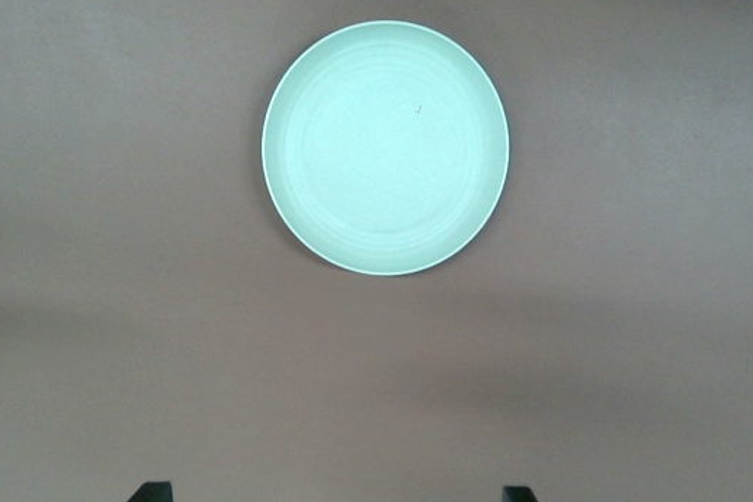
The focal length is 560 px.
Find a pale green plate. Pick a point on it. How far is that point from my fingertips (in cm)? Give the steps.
Where the fingertips would meet: pixel (342, 498), depth: about 16.4 cm
Pale green plate: pixel (383, 148), depth: about 52.7 cm
Forward = object depth - fingertip depth = 52.7 - 16.4 = 36.3 cm
Right of the fingertips: about 1.5 cm
Down from the fingertips: about -19.7 cm
Distance = sqrt(forward^2 + right^2 + down^2) = sqrt(36.3^2 + 1.5^2 + (-19.7)^2) = 41.3 cm
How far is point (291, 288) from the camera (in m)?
0.56
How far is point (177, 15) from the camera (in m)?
0.49
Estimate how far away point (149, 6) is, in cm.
49.0
